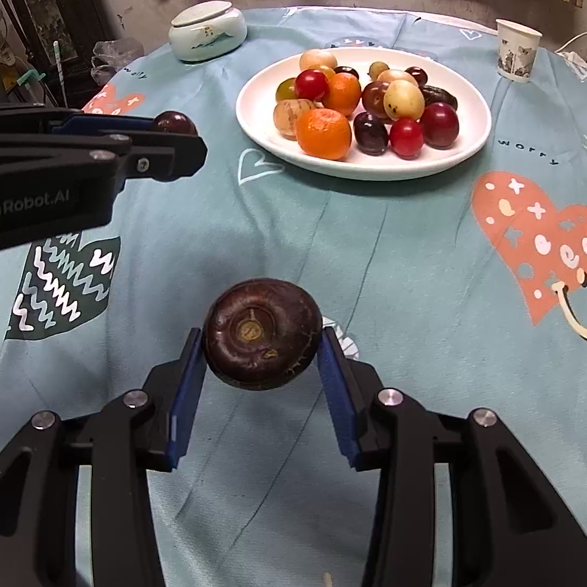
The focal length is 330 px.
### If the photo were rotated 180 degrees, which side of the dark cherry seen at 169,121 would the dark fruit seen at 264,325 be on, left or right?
left

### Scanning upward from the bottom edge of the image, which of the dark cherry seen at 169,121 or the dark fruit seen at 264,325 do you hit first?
the dark fruit

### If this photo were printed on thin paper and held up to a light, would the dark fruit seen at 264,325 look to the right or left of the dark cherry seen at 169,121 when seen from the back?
left

